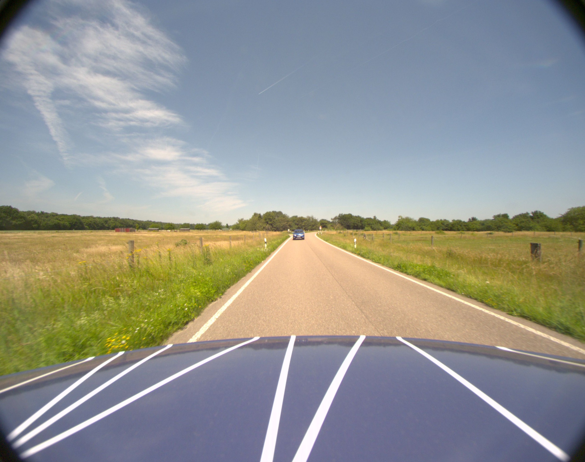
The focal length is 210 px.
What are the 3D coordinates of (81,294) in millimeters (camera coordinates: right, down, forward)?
(-4256, 1235, 4128)

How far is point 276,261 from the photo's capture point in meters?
11.5

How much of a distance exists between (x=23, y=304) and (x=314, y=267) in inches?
327

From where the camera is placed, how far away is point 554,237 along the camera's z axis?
40110mm

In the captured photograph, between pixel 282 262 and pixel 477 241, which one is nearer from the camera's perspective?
pixel 282 262

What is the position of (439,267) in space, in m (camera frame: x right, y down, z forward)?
(7.16, 1.70, 10.08)

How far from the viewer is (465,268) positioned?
30.6 ft

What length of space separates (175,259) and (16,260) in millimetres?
11454

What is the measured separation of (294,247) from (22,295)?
56.2 feet

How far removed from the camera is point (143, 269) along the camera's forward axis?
6059 millimetres

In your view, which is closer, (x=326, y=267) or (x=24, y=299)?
(x=24, y=299)

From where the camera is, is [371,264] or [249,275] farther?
[371,264]

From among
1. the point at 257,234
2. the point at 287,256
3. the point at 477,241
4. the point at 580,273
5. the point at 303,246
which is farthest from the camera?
the point at 257,234

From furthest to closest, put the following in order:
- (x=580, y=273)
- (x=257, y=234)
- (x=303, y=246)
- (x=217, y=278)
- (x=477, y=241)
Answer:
(x=257, y=234) → (x=477, y=241) → (x=303, y=246) → (x=580, y=273) → (x=217, y=278)

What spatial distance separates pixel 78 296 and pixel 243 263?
5.46 metres

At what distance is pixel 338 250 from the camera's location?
17.4 metres

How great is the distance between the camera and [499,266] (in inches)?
369

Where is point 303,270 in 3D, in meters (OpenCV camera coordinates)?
(0.41, 1.56, 8.70)

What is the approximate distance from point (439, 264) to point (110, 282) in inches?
532

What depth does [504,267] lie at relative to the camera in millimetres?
9113

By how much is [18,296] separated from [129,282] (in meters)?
1.67

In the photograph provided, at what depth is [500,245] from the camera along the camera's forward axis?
1029 inches

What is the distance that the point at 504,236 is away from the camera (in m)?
46.6
